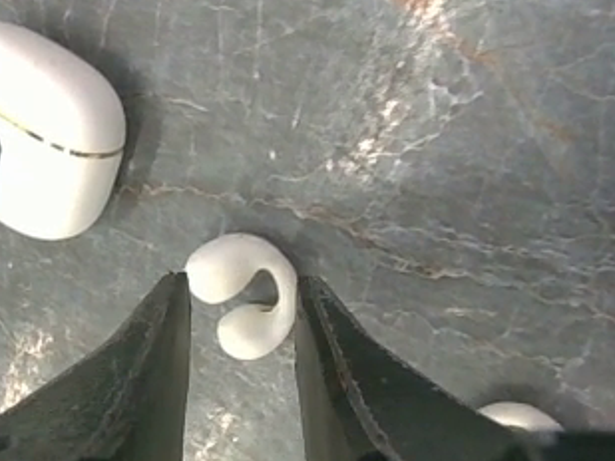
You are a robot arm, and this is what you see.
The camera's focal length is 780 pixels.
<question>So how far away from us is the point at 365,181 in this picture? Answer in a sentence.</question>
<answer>Along the camera's viewing axis, the point at 365,181 is 6.3 in out.</answer>
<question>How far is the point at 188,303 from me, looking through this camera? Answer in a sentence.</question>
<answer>The distance between the lens and the point at 188,303 is 5.5 in.</answer>
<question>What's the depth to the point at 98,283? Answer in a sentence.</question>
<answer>The depth of the point at 98,283 is 7.9 in.</answer>
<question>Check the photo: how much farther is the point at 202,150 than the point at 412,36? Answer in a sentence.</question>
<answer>From the camera, the point at 202,150 is more distant than the point at 412,36 by 1.1 in.</answer>
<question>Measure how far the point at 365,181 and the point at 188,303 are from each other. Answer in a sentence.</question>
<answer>A straight line from the point at 365,181 to the point at 188,303 would be 1.8 in long.</answer>
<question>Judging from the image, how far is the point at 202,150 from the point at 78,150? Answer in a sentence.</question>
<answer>The 3D distance between the point at 202,150 and the point at 78,150 comes to 1.1 in.</answer>
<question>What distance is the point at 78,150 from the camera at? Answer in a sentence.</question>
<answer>The picture puts the point at 78,150 at a depth of 6.6 in.</answer>
